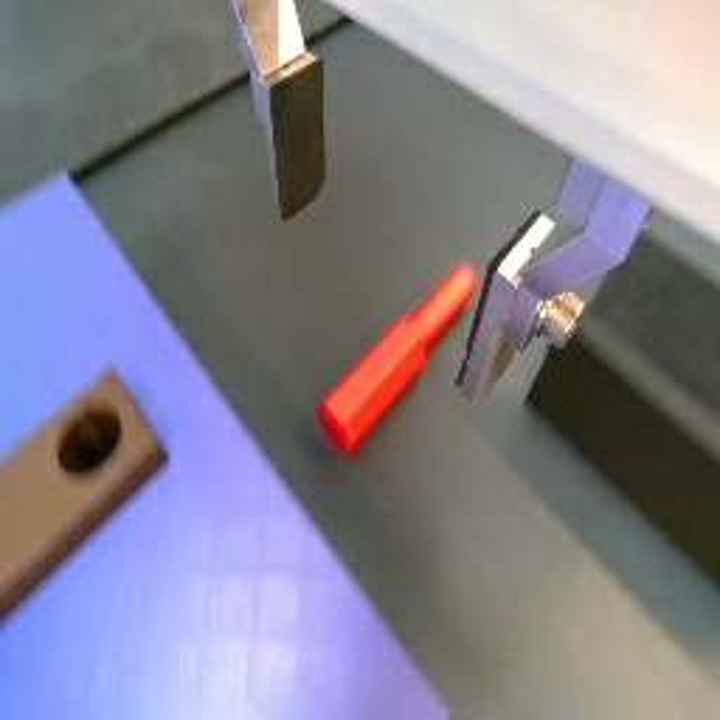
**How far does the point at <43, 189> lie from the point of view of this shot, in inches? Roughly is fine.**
It's 8 in away.

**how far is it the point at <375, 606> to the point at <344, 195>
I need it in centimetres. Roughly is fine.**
~19 cm

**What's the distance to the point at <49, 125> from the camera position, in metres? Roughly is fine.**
0.27 m or so.

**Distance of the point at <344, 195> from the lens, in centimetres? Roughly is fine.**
The depth is 29 cm.

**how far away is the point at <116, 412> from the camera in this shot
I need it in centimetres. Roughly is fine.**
The camera is 14 cm from the point at <116, 412>.

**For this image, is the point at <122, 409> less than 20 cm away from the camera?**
yes

